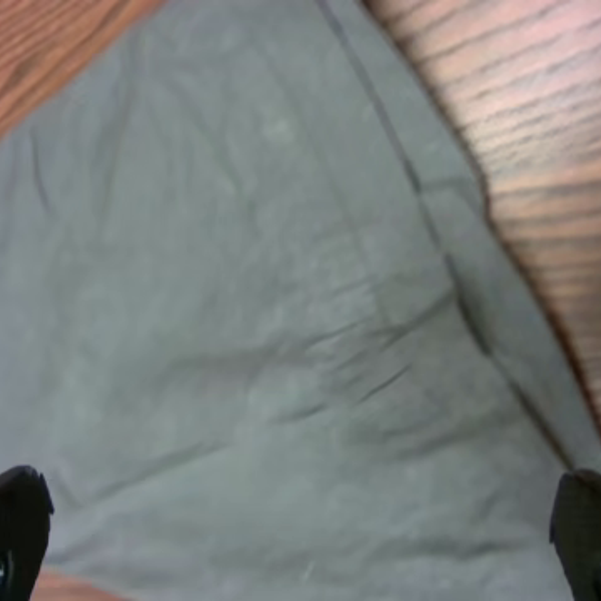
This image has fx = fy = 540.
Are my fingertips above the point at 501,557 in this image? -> yes
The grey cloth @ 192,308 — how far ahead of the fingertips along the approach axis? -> 176 millimetres
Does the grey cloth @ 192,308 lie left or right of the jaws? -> left
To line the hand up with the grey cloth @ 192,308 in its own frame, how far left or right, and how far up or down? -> left: 56 millimetres; down: 47 millimetres
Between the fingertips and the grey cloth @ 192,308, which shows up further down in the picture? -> the fingertips
